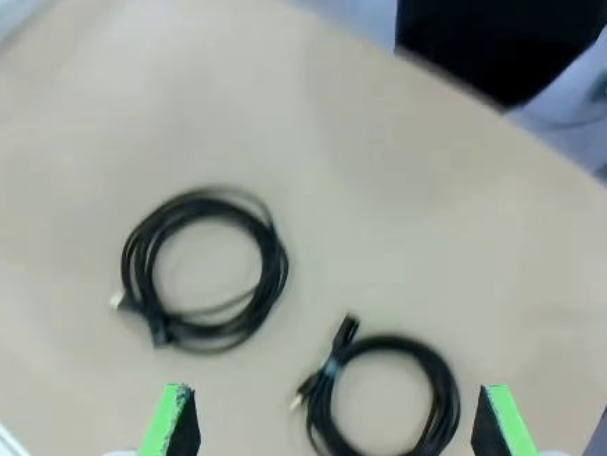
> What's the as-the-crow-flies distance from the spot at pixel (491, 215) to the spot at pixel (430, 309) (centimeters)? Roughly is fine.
12 centimeters.
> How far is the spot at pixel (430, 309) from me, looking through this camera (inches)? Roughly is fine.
18 inches.
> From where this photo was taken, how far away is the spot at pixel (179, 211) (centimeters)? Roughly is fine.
50 centimeters.
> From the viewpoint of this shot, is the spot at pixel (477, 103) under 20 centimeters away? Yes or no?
No.
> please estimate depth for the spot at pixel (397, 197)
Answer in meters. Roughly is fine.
0.51 meters.
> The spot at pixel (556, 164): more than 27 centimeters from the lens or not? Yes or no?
Yes.
